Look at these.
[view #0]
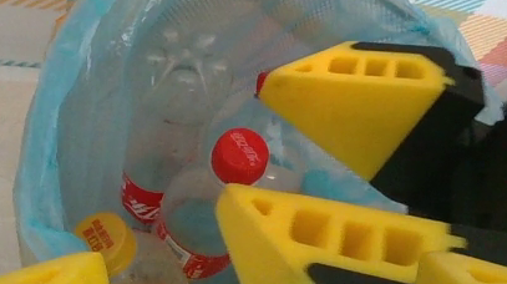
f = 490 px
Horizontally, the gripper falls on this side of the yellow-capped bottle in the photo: right
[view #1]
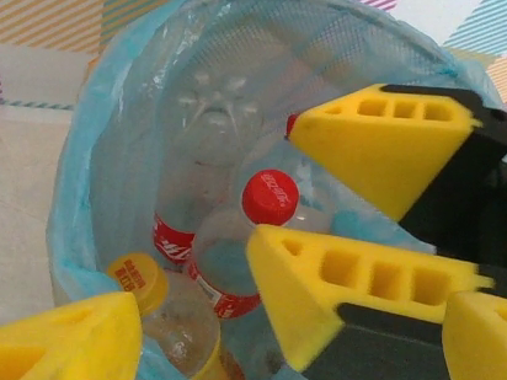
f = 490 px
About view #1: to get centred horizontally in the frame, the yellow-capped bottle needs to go right.
